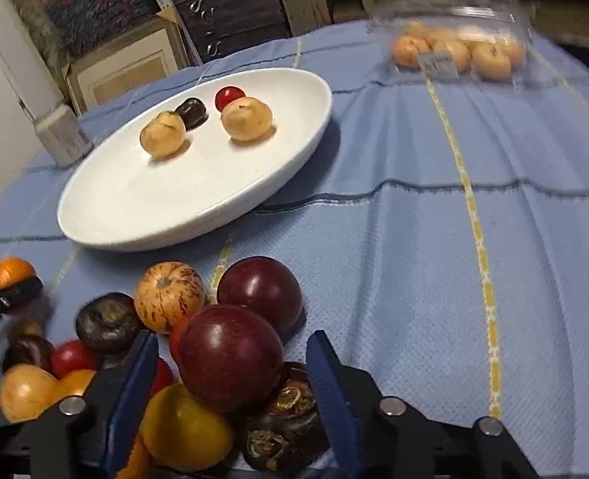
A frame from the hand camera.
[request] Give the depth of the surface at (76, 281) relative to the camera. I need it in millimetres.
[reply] Roughly 237 mm from the viewpoint.
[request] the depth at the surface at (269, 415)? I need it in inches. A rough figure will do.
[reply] About 5 in.
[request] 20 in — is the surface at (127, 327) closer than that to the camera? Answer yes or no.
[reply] Yes
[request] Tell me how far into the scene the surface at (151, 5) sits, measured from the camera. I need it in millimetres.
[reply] 1120 mm, roughly.
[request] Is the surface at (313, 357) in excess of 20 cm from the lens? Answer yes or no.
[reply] No
